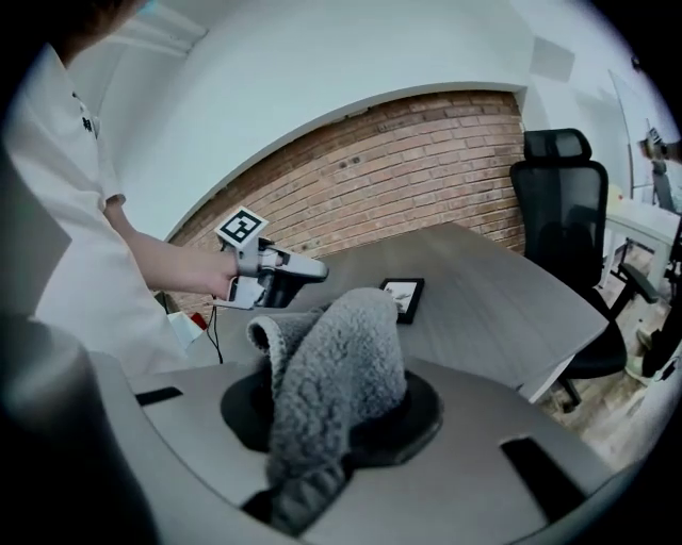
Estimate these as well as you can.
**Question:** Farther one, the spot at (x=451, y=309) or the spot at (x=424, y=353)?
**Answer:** The spot at (x=451, y=309) sits farther back.

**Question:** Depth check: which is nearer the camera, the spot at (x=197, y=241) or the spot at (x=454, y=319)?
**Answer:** The spot at (x=454, y=319) is closer.

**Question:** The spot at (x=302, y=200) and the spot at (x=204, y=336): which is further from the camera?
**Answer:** The spot at (x=302, y=200), I'd say.

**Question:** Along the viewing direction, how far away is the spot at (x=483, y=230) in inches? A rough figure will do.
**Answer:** Around 30 inches.

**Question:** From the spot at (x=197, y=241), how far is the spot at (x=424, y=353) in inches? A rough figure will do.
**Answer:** About 71 inches, straight-line.

